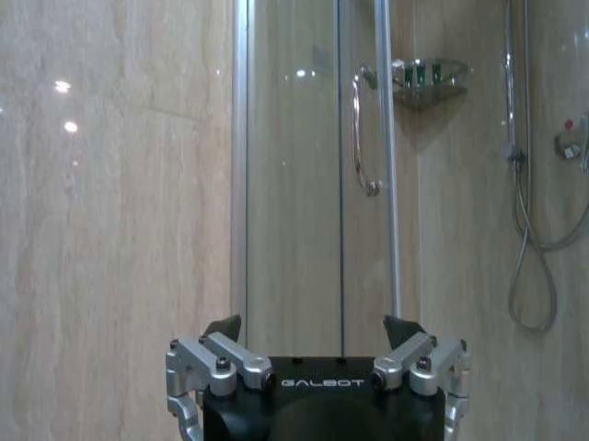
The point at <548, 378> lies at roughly ninety-two centimetres from the camera.
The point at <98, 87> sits sixty-four centimetres from the camera.
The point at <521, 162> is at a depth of ninety-eight centimetres.
